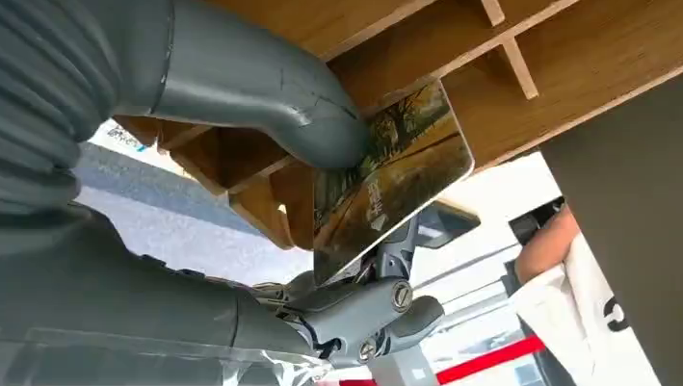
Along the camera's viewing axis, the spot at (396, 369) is 112.3 cm out.
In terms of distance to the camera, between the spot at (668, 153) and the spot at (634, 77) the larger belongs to the spot at (668, 153).
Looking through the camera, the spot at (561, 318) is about 78.5 cm away.
